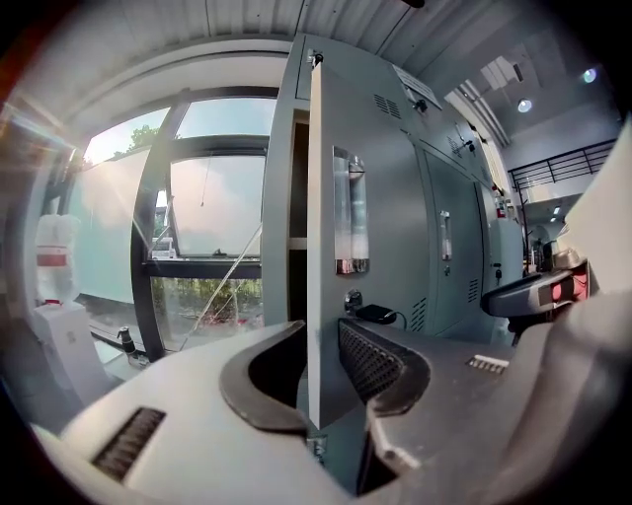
the depth at the point at (265, 121)?
A) 177.6 cm
B) 330.1 cm
C) 95.6 cm
D) 613.4 cm
C) 95.6 cm
Please report the distance between the lens and the point at (225, 304).
A) 133.5 cm
B) 69.7 cm
A) 133.5 cm
Depth reading at the point at (455, 281)?
A) 45.7 cm
B) 15.8 cm
C) 26.9 cm
C) 26.9 cm
The point at (302, 196) is how far from the camera?
A) 5.1 cm
B) 16.4 cm
C) 9.2 cm
D) 29.5 cm
B) 16.4 cm
